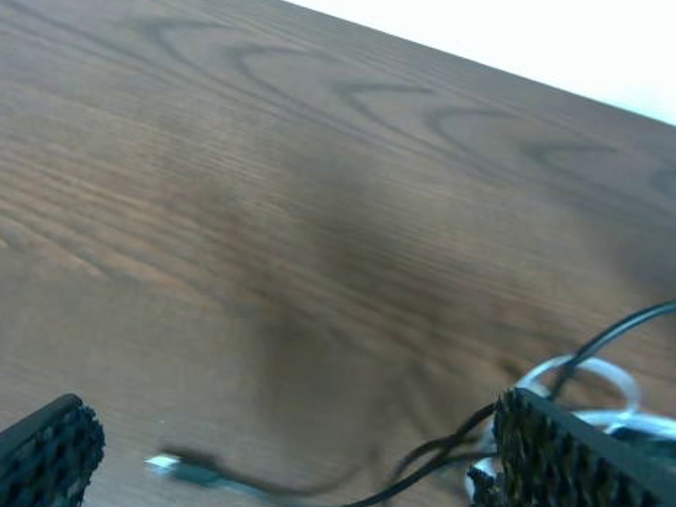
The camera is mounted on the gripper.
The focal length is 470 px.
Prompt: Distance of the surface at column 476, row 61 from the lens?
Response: About 52 centimeters from the camera.

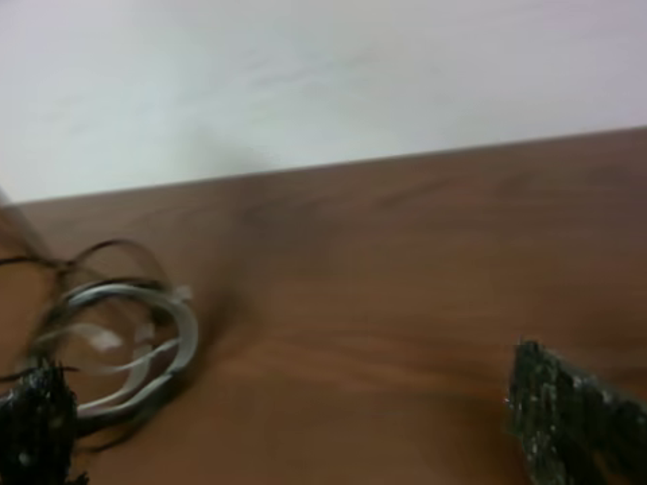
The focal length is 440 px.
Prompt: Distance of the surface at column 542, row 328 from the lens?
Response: About 36 centimeters from the camera.

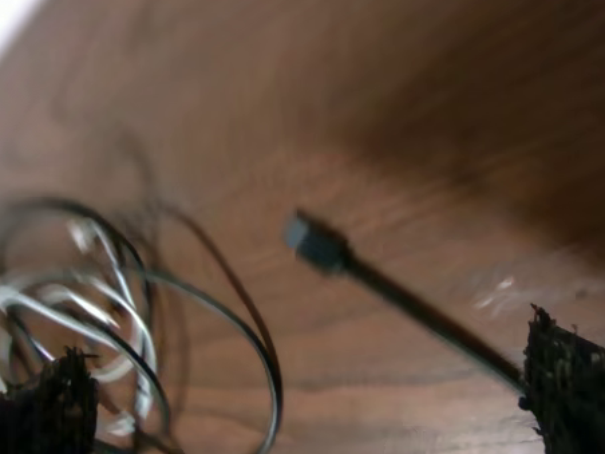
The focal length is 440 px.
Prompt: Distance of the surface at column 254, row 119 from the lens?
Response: About 21 centimeters from the camera.

